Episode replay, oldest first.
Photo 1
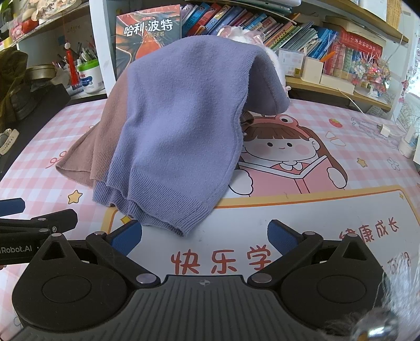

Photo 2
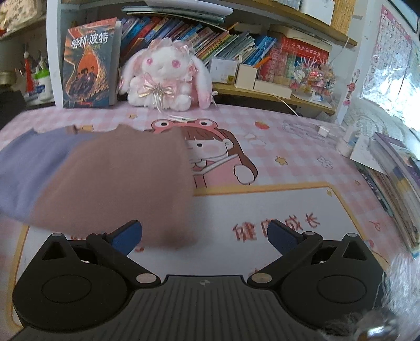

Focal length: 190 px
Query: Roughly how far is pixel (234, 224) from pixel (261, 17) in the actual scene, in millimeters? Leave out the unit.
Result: 670
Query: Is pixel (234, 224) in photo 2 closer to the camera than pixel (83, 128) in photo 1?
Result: Yes
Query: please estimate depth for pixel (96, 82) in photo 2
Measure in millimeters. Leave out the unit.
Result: 383
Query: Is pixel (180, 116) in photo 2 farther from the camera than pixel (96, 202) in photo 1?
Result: Yes
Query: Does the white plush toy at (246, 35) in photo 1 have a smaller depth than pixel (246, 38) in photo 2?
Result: Yes
